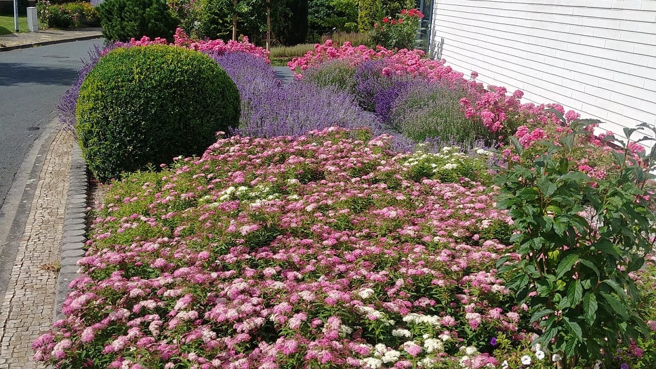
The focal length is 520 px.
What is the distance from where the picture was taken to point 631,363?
273 cm

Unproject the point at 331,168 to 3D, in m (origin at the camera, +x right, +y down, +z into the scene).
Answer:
(0.03, -0.15, 4.98)

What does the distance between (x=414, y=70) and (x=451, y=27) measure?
11.2 ft

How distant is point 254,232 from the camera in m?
3.83

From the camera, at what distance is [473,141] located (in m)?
6.81

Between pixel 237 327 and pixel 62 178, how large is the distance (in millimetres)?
4919

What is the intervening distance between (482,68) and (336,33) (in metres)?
12.6

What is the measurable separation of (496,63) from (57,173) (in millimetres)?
7685

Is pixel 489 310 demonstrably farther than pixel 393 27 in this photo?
No

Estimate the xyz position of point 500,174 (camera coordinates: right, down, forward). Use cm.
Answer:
(98, -6, 298)

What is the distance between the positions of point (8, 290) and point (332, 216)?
2659 mm

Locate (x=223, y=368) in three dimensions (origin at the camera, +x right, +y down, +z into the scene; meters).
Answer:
(-0.51, 0.90, 2.57)

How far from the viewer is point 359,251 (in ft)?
11.7

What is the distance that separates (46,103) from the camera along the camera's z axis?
1134 centimetres

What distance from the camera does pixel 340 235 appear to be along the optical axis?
3816 millimetres

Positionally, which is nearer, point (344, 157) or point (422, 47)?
point (344, 157)

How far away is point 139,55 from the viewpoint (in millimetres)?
6418

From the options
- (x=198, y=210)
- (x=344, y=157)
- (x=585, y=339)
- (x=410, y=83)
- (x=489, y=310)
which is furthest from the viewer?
(x=410, y=83)

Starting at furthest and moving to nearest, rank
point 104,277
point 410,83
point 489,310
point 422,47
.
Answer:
point 422,47
point 410,83
point 104,277
point 489,310

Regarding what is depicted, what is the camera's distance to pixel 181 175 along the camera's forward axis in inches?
214

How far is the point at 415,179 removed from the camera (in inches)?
208

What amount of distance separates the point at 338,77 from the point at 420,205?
234 inches

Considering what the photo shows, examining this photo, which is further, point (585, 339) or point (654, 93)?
point (654, 93)
